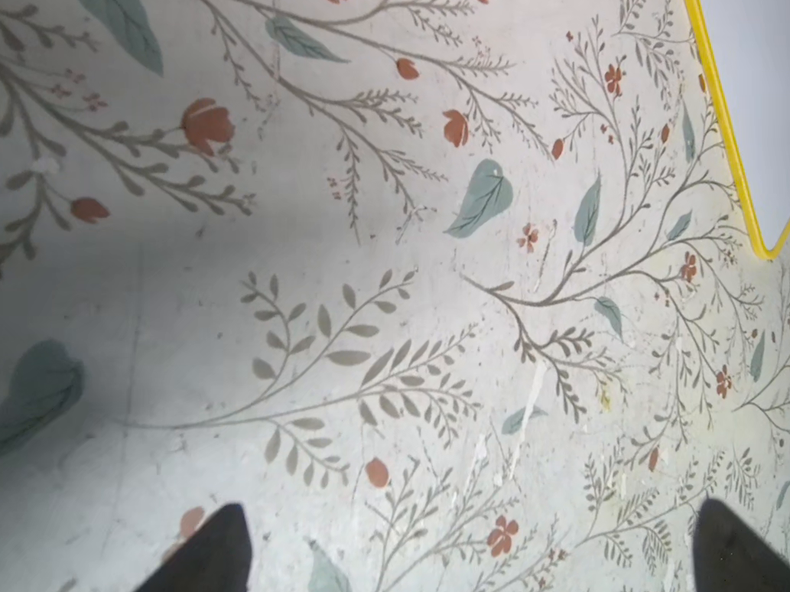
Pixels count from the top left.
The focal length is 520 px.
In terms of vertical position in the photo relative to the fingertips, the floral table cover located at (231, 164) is further up.
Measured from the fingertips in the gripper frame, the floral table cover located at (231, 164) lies 6 centimetres to the left, 5 centimetres up and 6 centimetres forward.
